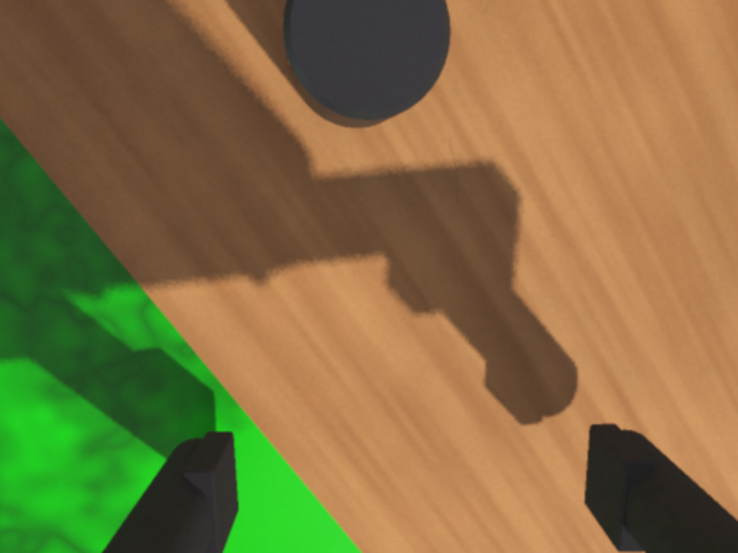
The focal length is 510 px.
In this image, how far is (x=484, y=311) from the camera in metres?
0.12

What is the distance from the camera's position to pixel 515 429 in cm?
12.5

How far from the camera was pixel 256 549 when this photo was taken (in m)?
0.12

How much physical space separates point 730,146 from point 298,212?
9.8 centimetres

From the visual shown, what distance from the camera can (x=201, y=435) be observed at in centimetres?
11.7

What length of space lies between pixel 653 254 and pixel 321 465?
0.303 ft

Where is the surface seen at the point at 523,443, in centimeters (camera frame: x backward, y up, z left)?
(-12.6, -4.1, -3.8)

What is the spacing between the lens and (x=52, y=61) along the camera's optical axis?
0.10m

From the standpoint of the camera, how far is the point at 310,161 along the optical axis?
10.5cm

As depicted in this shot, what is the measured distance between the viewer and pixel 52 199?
0.10 metres

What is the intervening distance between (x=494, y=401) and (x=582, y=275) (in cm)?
3.6

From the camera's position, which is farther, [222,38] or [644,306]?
[644,306]

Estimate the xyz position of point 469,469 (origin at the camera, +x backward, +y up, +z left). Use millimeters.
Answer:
(-126, -48, -25)

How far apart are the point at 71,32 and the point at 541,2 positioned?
0.09 m

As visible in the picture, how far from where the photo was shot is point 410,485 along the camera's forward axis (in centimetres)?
12.5

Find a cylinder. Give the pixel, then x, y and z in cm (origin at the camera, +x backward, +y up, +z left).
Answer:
(365, 55), at (-7.9, 3.4, 0.1)

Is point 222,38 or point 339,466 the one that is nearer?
point 222,38
